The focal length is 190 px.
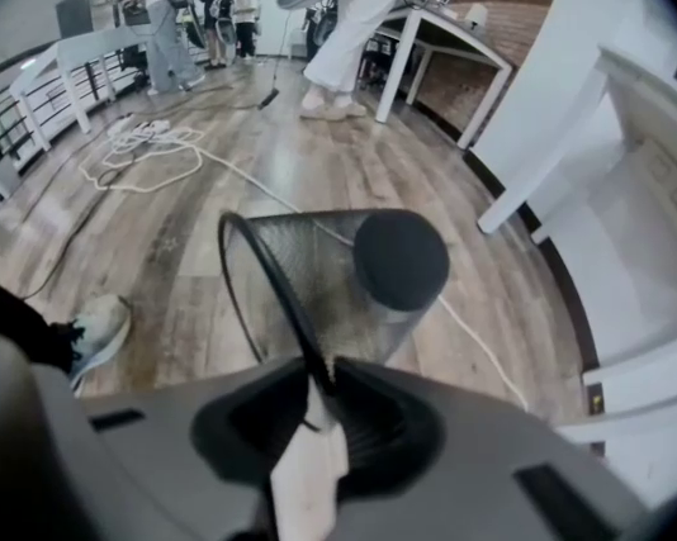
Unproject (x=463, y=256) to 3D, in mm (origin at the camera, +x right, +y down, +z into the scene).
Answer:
(393, -42, 546)

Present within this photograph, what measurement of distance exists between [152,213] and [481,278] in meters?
0.963

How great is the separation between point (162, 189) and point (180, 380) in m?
0.532

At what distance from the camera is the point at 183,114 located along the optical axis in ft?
2.236

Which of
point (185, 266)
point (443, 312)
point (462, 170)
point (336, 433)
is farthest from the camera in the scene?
point (462, 170)

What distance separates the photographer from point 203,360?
0.852 feet

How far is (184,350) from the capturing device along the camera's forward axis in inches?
10.09

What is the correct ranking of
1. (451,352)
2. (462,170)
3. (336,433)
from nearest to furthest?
(336,433) < (451,352) < (462,170)

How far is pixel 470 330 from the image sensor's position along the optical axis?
1.382 feet

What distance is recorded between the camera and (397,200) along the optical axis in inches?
23.62

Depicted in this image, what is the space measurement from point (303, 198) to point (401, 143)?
0.769 meters

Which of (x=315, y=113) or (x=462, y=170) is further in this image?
(x=462, y=170)

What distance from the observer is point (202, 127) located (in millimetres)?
621

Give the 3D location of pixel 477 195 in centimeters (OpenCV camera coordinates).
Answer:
(70.5, -36.8, 81.5)

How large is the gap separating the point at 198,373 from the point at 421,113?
2554mm

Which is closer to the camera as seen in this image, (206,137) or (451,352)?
(451,352)

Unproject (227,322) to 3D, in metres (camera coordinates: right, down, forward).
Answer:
(-0.198, 0.095, 0.301)

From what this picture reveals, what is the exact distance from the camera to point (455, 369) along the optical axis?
0.364m

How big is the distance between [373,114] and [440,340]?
57.22 inches

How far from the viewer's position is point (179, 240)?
1.140ft

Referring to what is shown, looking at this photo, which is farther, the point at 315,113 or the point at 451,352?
the point at 315,113

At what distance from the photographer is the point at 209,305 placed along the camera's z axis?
305 millimetres

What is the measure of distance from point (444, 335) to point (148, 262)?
2.239 ft
